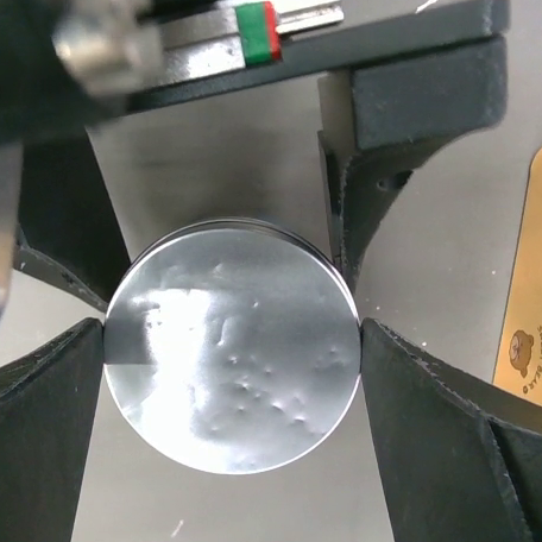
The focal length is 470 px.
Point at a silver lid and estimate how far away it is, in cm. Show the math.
Location: (231, 335)
Edges: (226, 219), (239, 473)
Size in the image = √((239 - 226)² + (473 - 219)²) = 254 px
Actual size ≈ 8.2 cm
Depth = focal length · actual size / size in the image = 470 · 8.2 / 254 = 15.2 cm
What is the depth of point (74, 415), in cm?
11.7
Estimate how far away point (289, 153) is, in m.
0.203
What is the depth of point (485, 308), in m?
0.219
